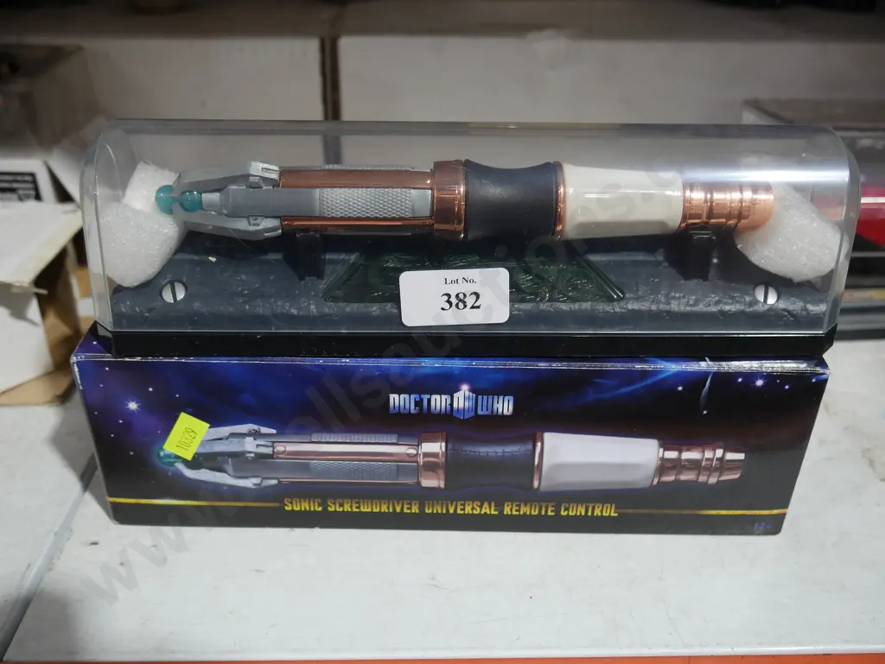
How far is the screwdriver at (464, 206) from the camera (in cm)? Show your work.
Opposite edges: (154, 198), (774, 198)
Physical span parallel to the image plane ≈ 22.3 cm
Apparent span = 774 - 154 = 620 px
Focal length ≈ 820 px
Distance from the camera = focal length * physical span / apparent span = 820 * 22.3 / 620 = 29.5 cm
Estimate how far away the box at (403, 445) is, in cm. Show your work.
Opposite edges: (89, 426), (806, 455)
Physical span parallel to the image plane ≈ 29.4 cm
Apparent span = sqrt((806 - 89)^2 + (455 - 426)^2) = 718 px
Distance from the camera = focal length * physical span / apparent span = 820 * 29.4 / 718 = 33.6 cm
